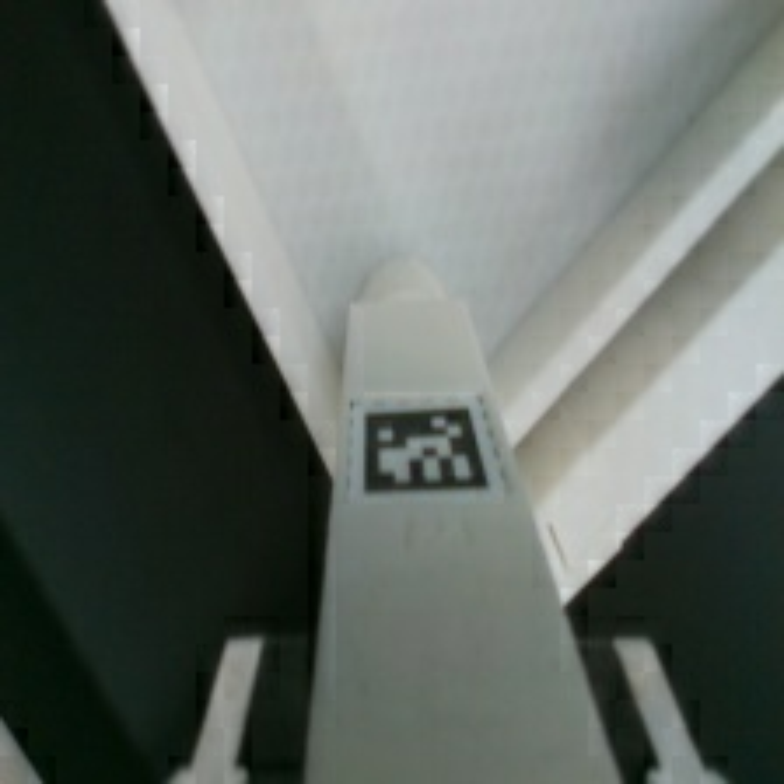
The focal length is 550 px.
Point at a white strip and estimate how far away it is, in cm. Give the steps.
Pixel: (740, 131)
Edge pixels: (624, 214), (677, 260)
Size in pixels = √((677 - 624)² + (260 - 214)²) = 70 px
Real size ≈ 1.9 cm
Depth = focal length · real size / size in pixels = 550 · 1.9 / 70 = 14.9 cm
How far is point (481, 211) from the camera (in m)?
0.168
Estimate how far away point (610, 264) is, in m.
0.158
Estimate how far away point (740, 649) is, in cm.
20.6
